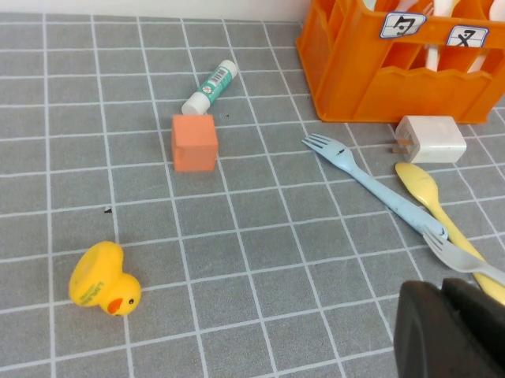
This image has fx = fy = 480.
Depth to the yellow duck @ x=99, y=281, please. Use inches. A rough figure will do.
13
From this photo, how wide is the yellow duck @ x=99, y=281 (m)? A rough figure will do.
0.05
